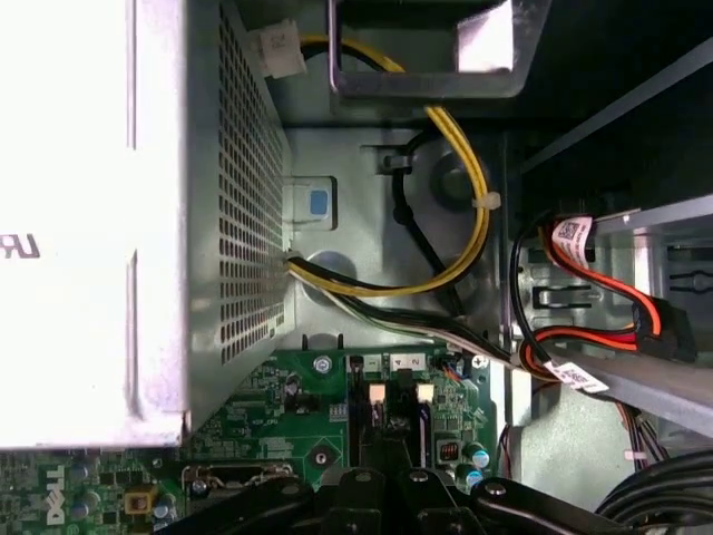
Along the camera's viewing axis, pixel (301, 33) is thirteen centimetres out.
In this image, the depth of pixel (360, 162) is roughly twenty-two centimetres.
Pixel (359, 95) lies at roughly seven centimetres from the camera.
